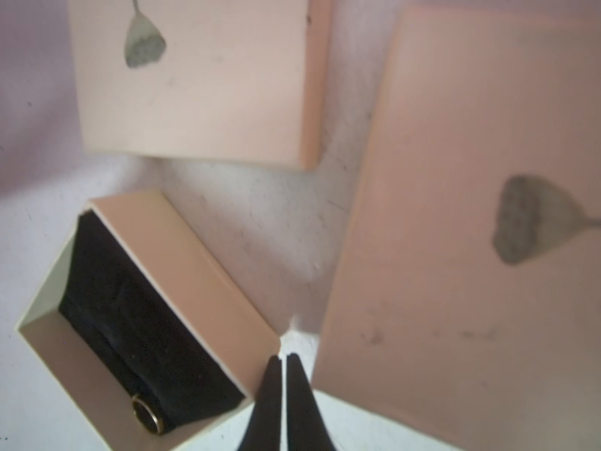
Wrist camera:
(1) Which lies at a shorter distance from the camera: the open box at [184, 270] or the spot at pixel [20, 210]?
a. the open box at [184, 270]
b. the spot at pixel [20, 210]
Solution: a
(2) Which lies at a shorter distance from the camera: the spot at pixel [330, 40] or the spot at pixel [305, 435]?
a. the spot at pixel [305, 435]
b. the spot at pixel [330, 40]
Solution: a
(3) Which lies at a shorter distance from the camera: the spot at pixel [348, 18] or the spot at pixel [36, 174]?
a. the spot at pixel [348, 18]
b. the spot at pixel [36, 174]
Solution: a
